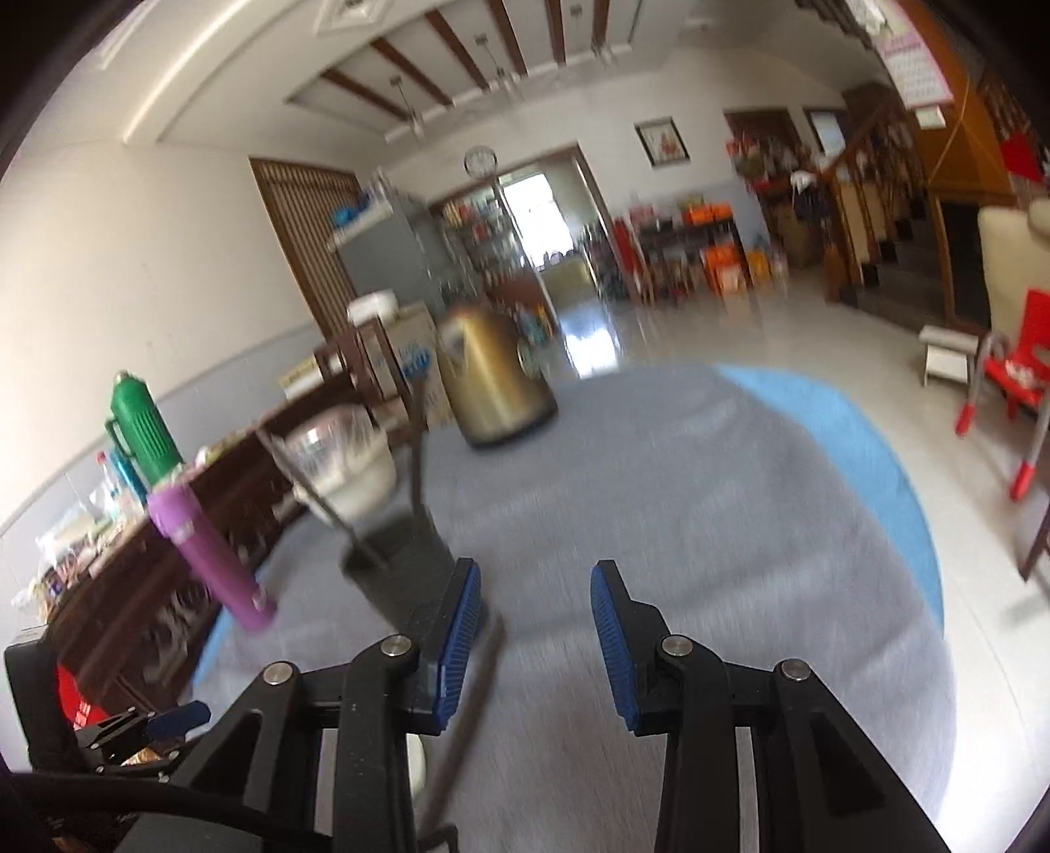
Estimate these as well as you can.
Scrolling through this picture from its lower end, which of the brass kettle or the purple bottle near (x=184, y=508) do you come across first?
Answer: the purple bottle
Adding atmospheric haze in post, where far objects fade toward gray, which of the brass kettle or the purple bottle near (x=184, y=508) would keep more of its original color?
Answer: the purple bottle
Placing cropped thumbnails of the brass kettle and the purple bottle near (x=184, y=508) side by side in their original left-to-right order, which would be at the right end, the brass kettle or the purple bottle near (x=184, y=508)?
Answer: the brass kettle
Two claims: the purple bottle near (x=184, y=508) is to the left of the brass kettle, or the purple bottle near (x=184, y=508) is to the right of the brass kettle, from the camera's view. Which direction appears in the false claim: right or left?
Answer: right
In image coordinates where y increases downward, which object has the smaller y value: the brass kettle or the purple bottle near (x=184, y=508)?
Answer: the brass kettle
